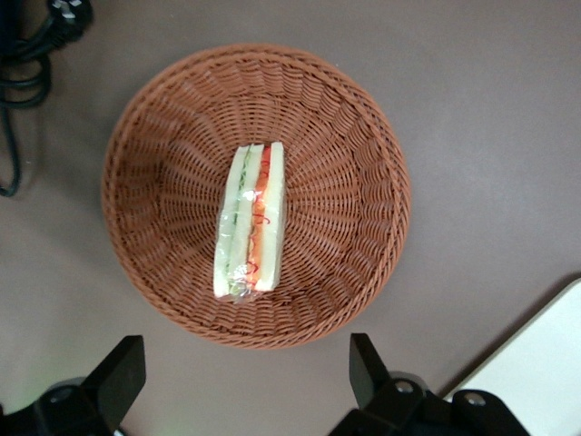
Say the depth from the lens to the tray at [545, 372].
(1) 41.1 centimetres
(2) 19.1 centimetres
(1)
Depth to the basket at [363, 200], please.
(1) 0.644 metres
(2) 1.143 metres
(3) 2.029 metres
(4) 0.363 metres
(4)
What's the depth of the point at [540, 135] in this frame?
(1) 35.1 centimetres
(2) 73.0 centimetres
(1)
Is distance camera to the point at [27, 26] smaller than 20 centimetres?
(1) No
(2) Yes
(1)
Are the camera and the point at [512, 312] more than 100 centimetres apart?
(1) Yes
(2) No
(2)
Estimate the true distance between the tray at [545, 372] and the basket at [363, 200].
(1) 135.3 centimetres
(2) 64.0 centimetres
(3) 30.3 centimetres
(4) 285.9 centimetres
(3)
